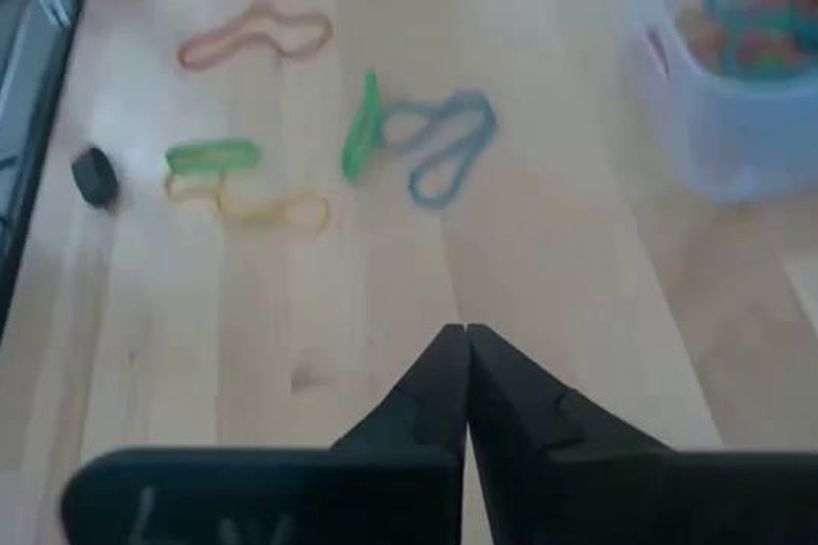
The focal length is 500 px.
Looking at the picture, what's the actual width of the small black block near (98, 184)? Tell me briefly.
The small black block near (98, 184): about 2.8 cm.
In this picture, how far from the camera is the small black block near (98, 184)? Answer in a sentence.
The depth is 36.4 cm.
